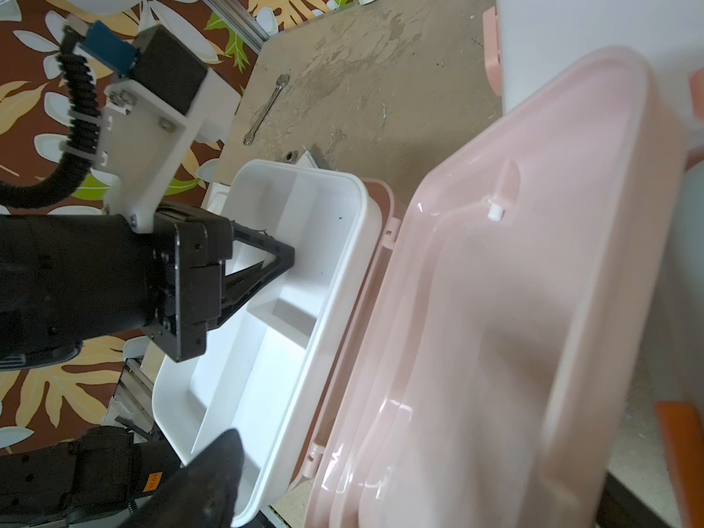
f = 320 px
Which is at less depth: the surface at (12, 274) or the surface at (116, 112)? the surface at (12, 274)
I'd like the distance from the camera to the surface at (201, 499). Measure in cm. Round it. 8 cm
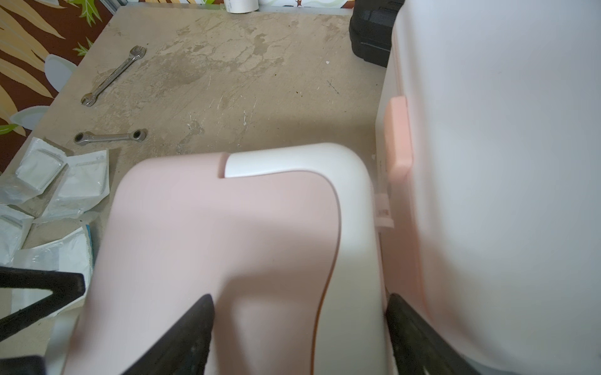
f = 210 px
Which is at less depth: the surface at (112, 23) or the surface at (239, 187)? the surface at (239, 187)
I'd like the distance from the camera to the surface at (56, 17). Measure in cm. Round it. 45 cm
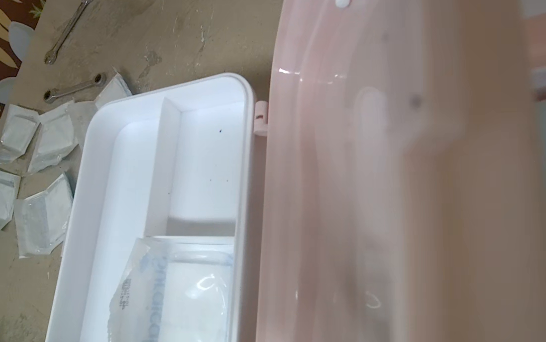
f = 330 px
Which is at less depth: the surface at (232, 166) or the surface at (254, 177)? the surface at (254, 177)
I'd like the distance from the camera to the surface at (216, 45). Measure in cm. Round it. 44 cm
